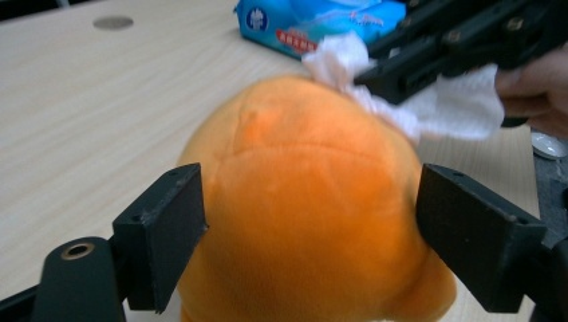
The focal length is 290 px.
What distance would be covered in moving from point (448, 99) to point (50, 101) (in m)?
0.316

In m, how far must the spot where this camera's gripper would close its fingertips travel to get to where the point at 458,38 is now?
0.092

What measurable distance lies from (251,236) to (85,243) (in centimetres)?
4.2

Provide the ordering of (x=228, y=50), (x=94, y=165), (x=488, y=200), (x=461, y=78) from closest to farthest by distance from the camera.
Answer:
(x=488, y=200) < (x=461, y=78) < (x=94, y=165) < (x=228, y=50)

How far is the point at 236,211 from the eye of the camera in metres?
0.090

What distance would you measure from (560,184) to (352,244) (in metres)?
1.541

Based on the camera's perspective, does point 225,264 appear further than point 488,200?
Yes

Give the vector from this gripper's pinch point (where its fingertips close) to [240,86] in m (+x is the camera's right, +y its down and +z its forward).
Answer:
(-0.056, -0.087, 0.195)

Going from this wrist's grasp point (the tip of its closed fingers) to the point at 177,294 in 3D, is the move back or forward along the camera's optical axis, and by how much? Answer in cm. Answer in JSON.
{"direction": "forward", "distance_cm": 4.2}

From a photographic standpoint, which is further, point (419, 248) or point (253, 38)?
point (253, 38)

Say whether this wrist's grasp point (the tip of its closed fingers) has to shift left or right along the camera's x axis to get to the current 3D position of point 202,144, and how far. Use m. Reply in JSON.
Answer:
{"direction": "left", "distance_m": 0.040}

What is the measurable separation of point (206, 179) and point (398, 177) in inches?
2.51

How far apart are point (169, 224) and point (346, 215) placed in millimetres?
49

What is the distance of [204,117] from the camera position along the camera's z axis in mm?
266

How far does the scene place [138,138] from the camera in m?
0.238

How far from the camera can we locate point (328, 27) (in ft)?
1.035

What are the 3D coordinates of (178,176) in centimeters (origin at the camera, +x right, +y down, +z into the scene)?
(-2.9, 0.4, 8.1)

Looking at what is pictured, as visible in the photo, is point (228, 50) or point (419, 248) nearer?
point (419, 248)

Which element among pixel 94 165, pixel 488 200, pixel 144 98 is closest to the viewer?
pixel 488 200

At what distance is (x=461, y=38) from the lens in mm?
126

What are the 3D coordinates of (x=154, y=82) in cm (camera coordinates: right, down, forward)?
(-13.3, -8.1, 29.8)

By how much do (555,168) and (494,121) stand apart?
1.527m

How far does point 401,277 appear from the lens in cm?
8.8

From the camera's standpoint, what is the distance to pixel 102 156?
221mm

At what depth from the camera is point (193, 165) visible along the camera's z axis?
3.42 inches

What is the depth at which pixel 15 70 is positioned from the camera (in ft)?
0.947

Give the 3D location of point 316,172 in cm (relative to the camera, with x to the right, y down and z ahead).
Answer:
(1.0, 0.3, 8.9)
